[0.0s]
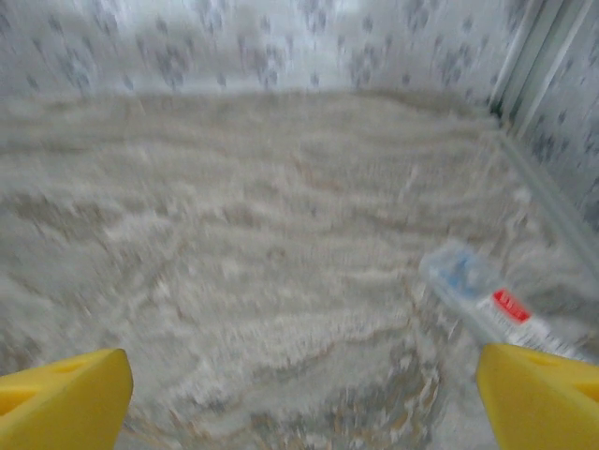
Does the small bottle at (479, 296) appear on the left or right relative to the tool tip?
Right
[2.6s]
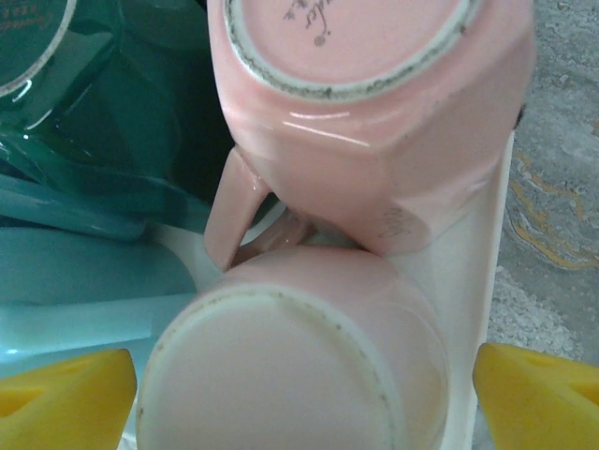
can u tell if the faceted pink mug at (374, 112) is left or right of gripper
Right
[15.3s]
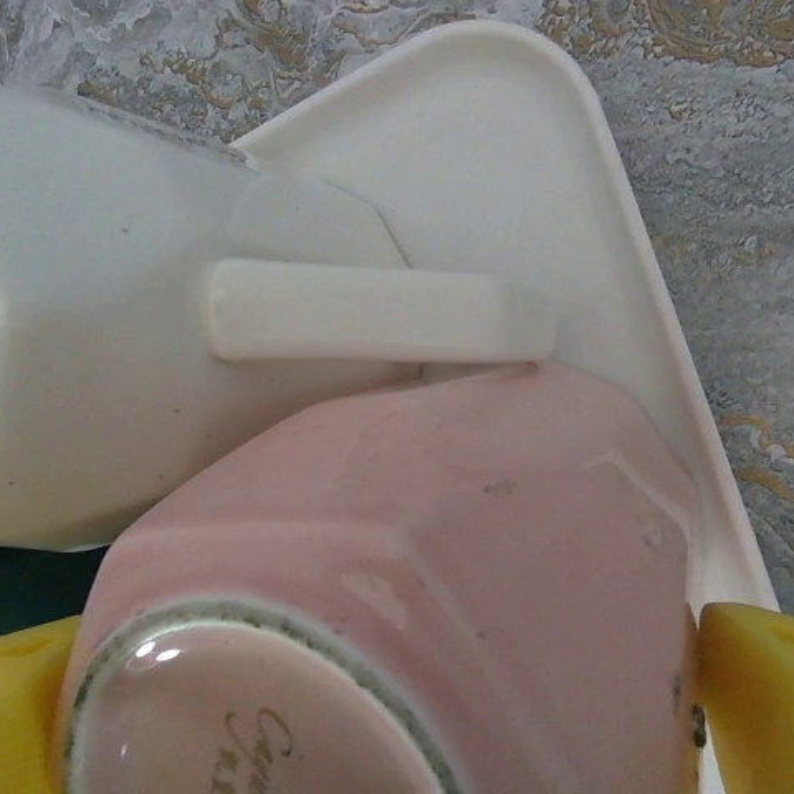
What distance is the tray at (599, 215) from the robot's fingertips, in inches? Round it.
~4 inches
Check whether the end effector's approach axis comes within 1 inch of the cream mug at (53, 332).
Nope
